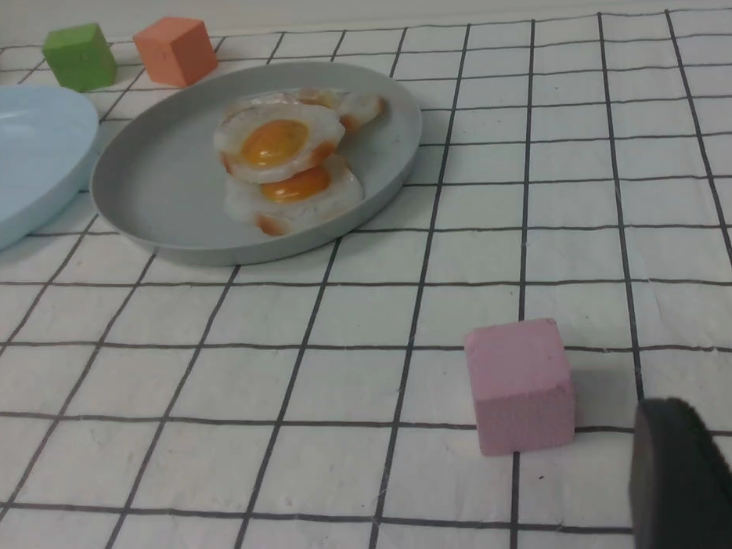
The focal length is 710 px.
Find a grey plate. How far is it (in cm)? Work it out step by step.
Position in the image: (157, 191)
Endpoints: (96, 208), (421, 121)
Apparent size = √((421 − 96)² + (208 − 121)²) = 336 px
Real size ≈ 18.3 cm
Distance from the camera = focal length × real size ÷ apparent size = 710 × 18.3 ÷ 336 = 38.7 cm
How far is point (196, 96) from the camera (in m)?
0.46
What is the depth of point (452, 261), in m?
0.35
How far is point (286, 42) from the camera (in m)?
0.55
